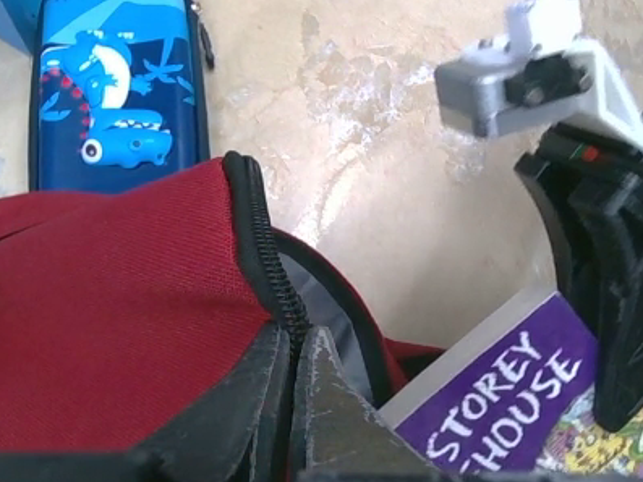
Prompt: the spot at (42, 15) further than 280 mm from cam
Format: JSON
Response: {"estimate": true}

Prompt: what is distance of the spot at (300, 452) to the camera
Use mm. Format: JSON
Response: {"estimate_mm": 81}

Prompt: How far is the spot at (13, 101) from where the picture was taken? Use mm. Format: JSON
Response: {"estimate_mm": 421}

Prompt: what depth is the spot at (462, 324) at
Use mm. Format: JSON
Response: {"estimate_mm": 390}

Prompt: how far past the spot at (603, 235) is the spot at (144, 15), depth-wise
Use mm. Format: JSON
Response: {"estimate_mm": 171}

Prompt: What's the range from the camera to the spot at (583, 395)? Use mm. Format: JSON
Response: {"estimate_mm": 273}

